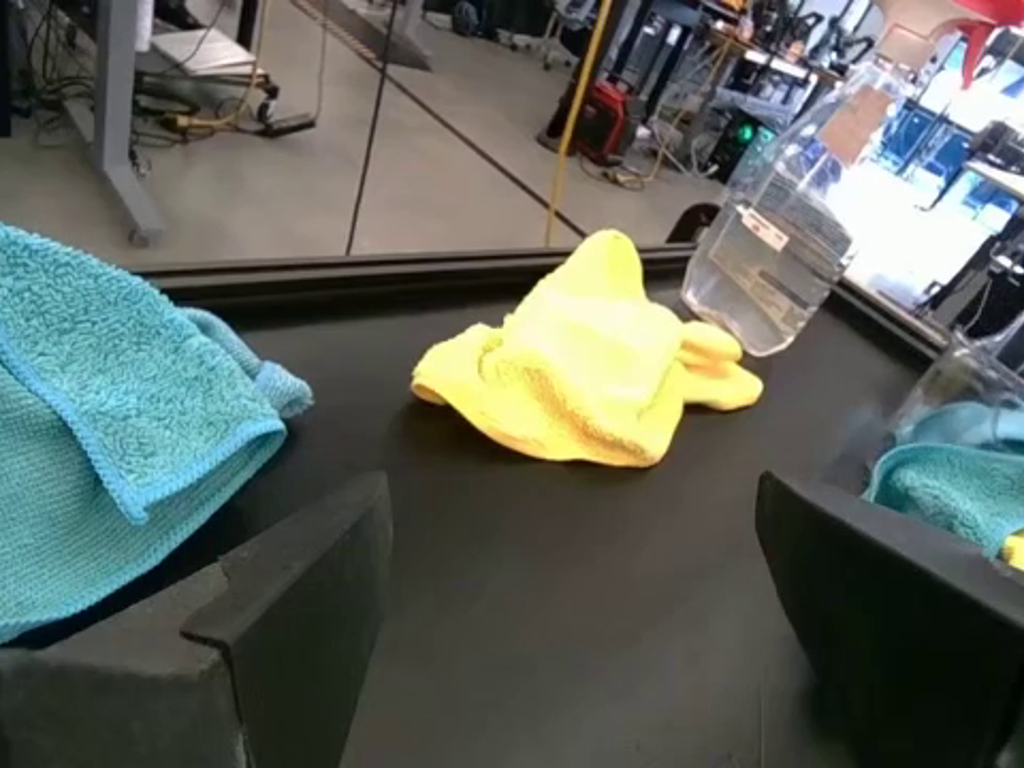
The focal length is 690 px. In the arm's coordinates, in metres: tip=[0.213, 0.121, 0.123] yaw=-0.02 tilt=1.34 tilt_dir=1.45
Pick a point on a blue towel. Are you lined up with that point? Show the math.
Blue towel: pixel (56, 412)
Spot straight below the gripper: below the picture
Offset right in the picture ~ -0.117 m
Offset up in the picture ~ 0.084 m
Picture right, in the arm's axes = (cos(yaw), sin(yaw)) = (cos(-0.02), sin(-0.02)) = (1.000, -0.020)
Picture up, in the arm's axes = (-sin(yaw), cos(yaw)) = (0.020, 1.000)
Move = offset right * picture right + offset up * picture up = -0.117 * (1.000, -0.020) + 0.084 * (0.020, 1.000) = (-0.115, 0.086) m
Target = tip + move = (0.213, 0.121) + (-0.115, 0.086) = (0.098, 0.207) m
Length of the move = sqrt((-0.115)**2 + 0.086**2) = 0.144 m
Lined up (within 0.02 m)? 0.144 >= 0.02, so no
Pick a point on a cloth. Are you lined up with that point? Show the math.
Cloth: pixel (976, 489)
Spot straight below the gripper: below the picture
Offset right in the picture ~ 0.250 m
Offset up in the picture ~ 0.164 m
Picture right, in the arm's axes = (cos(yaw), sin(yaw)) = (cos(-0.02), sin(-0.02)) = (1.000, -0.020)
Picture up, in the arm's axes = (-sin(yaw), cos(yaw)) = (0.020, 1.000)
Move = offset right * picture right + offset up * picture up = 0.250 * (1.000, -0.020) + 0.164 * (0.020, 1.000) = (0.253, 0.159) m
Target = tip + move = (0.213, 0.121) + (0.253, 0.159) = (0.466, 0.280) m
Length of the move = sqrt(0.253**2 + 0.159**2) = 0.299 m
Lined up (within 0.02 m)? 0.299 >= 0.02, so no
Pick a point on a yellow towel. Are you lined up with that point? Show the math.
Yellow towel: pixel (572, 382)
Spot straight below the gripper: below the picture
Offset right in the picture ~ 0.060 m
Offset up in the picture ~ 0.199 m
Picture right, in the arm's axes = (cos(yaw), sin(yaw)) = (cos(-0.02), sin(-0.02)) = (1.000, -0.020)
Picture up, in the arm's axes = (-sin(yaw), cos(yaw)) = (0.020, 1.000)
Move = offset right * picture right + offset up * picture up = 0.060 * (1.000, -0.020) + 0.199 * (0.020, 1.000) = (0.064, 0.198) m
Target = tip + move = (0.213, 0.121) + (0.064, 0.198) = (0.277, 0.319) m
Length of the move = sqrt(0.064**2 + 0.198**2) = 0.208 m
Lined up (within 0.02 m)? 0.208 >= 0.02, so no
